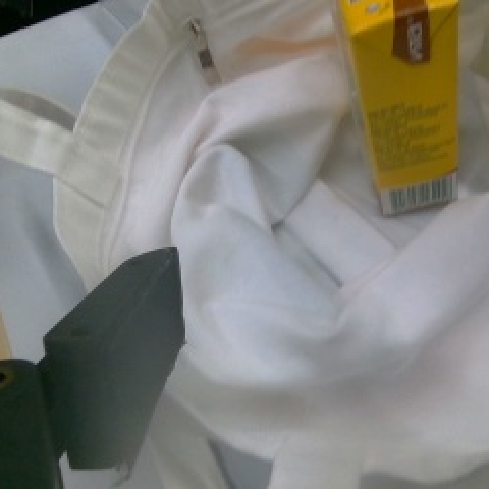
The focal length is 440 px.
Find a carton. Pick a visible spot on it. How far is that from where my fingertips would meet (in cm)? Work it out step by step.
Where the fingertips would meet: pixel (340, 269), depth: about 11.2 cm
Carton: pixel (408, 100), depth: about 18.3 cm
Forward = object depth - fingertip depth = 18.3 - 11.2 = 7.1 cm
Right of the fingertips: about 3.4 cm
Down from the fingertips: about -6.6 cm
Straight-line distance = sqrt(forward^2 + right^2 + down^2) = sqrt(7.1^2 + 3.4^2 + (-6.6)^2) = 10.3 cm
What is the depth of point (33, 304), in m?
0.24
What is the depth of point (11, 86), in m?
0.38
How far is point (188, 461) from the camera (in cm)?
17.3
